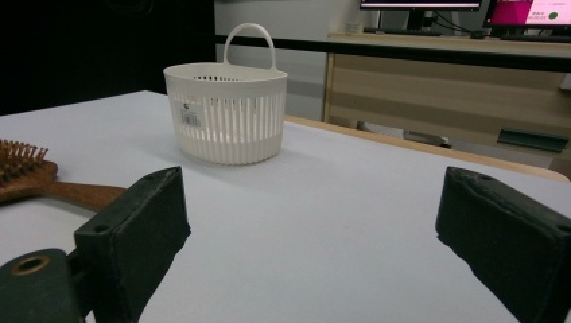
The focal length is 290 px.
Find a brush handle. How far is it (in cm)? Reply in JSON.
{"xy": [74, 194], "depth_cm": 25.8}
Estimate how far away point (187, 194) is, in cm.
29.1
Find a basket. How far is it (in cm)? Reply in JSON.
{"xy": [225, 115], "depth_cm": 32.0}
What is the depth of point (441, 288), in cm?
19.4
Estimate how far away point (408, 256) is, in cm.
22.1
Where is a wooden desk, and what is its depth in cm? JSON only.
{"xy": [445, 86], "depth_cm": 126.8}
